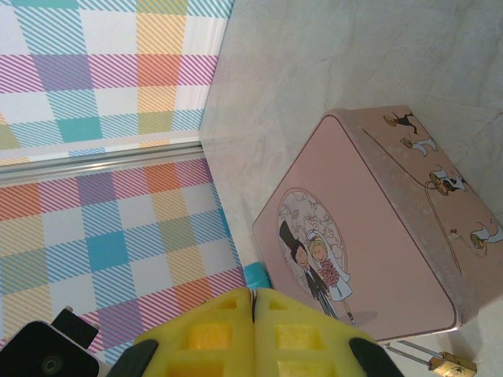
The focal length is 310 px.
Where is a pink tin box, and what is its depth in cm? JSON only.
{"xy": [372, 232], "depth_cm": 23.3}
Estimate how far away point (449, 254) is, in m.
0.200
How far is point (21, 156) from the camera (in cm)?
74.0
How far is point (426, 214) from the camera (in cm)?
21.3
